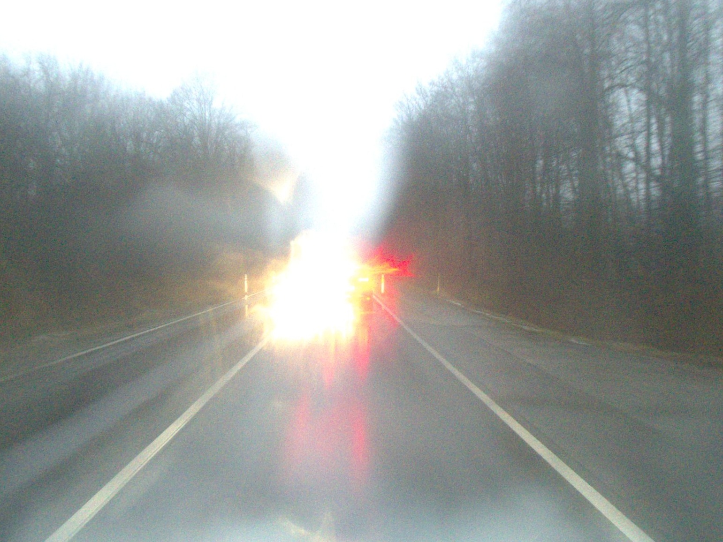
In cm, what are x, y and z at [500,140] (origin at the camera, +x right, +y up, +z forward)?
(567, 506, 3088)

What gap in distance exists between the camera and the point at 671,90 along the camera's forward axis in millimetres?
23874

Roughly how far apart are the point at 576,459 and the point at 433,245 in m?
56.2

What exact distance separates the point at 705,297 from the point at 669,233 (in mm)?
3368

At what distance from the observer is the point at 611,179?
1131 inches

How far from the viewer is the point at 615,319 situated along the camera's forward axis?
2387 cm

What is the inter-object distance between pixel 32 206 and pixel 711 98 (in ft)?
79.3

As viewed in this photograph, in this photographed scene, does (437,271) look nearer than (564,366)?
No

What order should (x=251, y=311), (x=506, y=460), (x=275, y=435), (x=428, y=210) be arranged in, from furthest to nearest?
(x=428, y=210) > (x=251, y=311) > (x=275, y=435) > (x=506, y=460)

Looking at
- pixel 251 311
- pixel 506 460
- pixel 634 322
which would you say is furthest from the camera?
pixel 251 311

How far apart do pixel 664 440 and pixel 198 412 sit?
4.76 m

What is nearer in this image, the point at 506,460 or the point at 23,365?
the point at 506,460

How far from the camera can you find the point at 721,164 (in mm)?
17699

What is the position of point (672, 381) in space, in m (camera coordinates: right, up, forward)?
(4.89, -1.65, 11.93)

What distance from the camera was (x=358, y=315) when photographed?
78.9 ft

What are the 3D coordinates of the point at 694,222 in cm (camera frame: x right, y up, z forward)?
(1039, 143, 2368)

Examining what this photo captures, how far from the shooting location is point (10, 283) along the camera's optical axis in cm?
2315

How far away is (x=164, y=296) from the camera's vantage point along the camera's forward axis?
44.5m

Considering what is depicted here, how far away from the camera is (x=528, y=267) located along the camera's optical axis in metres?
39.2

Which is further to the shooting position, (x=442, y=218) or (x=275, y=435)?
(x=442, y=218)

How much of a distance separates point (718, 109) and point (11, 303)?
20.8 m

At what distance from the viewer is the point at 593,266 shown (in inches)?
1119

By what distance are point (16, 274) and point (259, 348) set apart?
13182mm
